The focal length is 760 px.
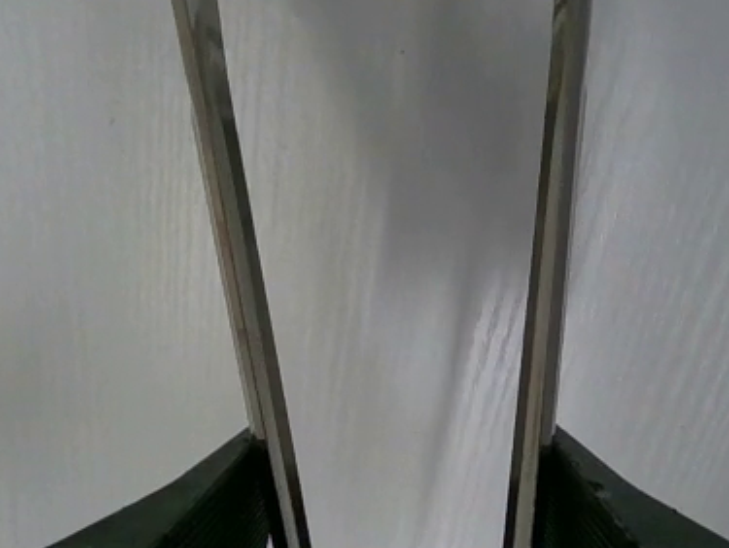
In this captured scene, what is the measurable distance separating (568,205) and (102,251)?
116mm

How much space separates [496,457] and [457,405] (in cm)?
2.0

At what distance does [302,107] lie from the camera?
17.9cm

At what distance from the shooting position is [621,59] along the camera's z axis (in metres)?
0.168

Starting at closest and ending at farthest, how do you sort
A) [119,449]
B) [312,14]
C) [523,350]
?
[312,14] → [523,350] → [119,449]

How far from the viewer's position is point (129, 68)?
18.0cm

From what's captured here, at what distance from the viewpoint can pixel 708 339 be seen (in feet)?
0.619

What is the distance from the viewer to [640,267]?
0.603 feet

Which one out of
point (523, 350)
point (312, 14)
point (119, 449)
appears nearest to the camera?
point (312, 14)

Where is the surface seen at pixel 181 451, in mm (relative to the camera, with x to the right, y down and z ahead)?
(-51, 50, 216)

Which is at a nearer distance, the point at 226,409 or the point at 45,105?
the point at 45,105

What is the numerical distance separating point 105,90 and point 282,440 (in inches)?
3.91

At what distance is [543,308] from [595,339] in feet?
0.054

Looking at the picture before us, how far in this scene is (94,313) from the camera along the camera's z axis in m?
0.203

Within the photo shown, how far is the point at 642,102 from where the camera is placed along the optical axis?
171 millimetres

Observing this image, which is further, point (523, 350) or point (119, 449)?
point (119, 449)

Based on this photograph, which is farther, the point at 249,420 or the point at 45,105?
the point at 249,420

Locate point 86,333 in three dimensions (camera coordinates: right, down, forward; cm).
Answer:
(-7.3, 1.6, 20.5)

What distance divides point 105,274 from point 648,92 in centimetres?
13.8

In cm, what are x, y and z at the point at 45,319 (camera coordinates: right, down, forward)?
(-8.3, 1.2, 20.5)

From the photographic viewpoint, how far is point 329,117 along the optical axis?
0.179 m

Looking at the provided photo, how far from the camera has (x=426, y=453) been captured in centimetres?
20.8

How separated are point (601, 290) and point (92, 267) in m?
0.128
